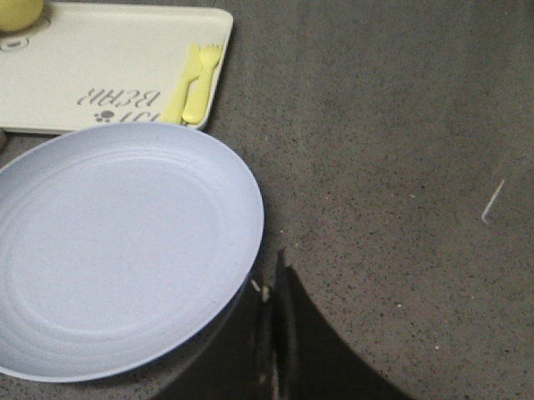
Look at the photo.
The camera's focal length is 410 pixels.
The remaining forward travel before the fingers are even with the plate near <132, 220> is 20.7 cm.
Relative to the jaws, the side-to-side position of the plate near <132, 220> is 11.2 cm left.
